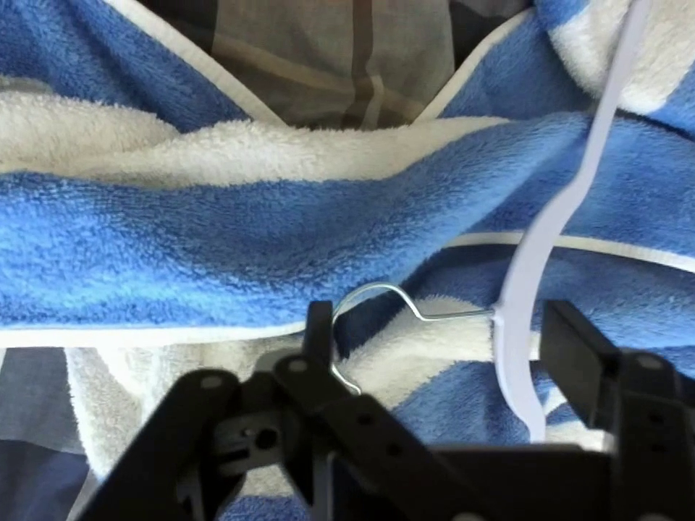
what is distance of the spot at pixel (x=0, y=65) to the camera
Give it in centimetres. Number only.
21.5
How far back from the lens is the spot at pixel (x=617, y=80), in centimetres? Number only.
27.0
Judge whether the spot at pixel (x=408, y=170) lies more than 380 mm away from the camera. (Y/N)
N.
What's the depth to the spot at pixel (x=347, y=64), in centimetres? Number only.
25.7
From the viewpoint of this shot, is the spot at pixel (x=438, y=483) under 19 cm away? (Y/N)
Y.
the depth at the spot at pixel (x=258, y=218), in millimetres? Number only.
206
